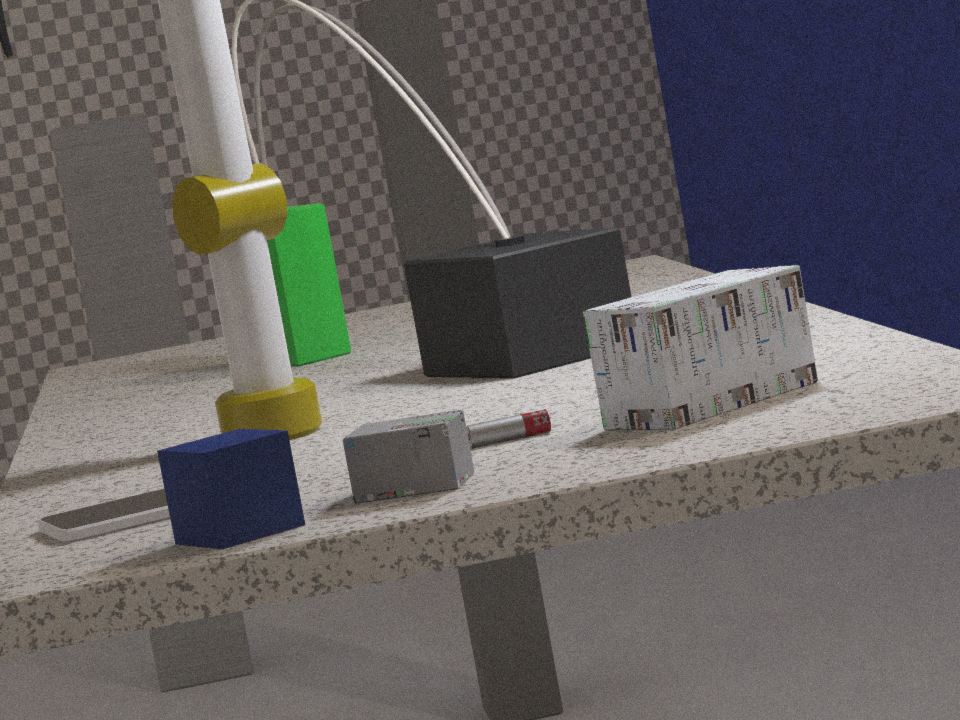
| lens-to-battery at (x=508, y=428) distance | 1.60 m |
| the cube at (x=231, y=488) depth from viewpoint | 1.41 m |
| depth of the box at (x=700, y=348) | 1.55 m |
| estimated 3D distance, the cube at (x=231, y=488) to the battery at (x=508, y=428) | 0.24 m |
| pixel (x=323, y=236) depth estimate | 2.23 m |
| farther from viewpoint pixel (x=297, y=372) vs pixel (x=673, y=341) | pixel (x=297, y=372) |
| d(pixel (x=297, y=372), the box at (x=700, y=348)) | 0.69 m |
| pixel (x=18, y=191) depth from viewpoint | 5.27 m |
